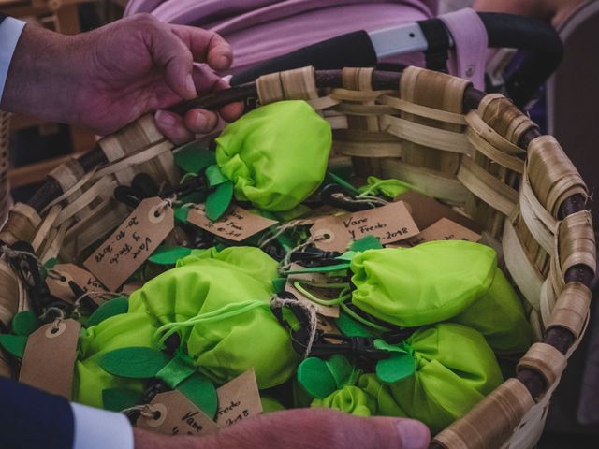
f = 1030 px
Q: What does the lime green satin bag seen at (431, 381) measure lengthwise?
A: about 12.2 cm
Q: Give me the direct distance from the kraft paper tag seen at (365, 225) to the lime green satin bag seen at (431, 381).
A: about 17.0 cm
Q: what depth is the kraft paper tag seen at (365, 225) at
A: about 79.4 cm
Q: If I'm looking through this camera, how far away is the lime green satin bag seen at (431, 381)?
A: about 66.1 cm
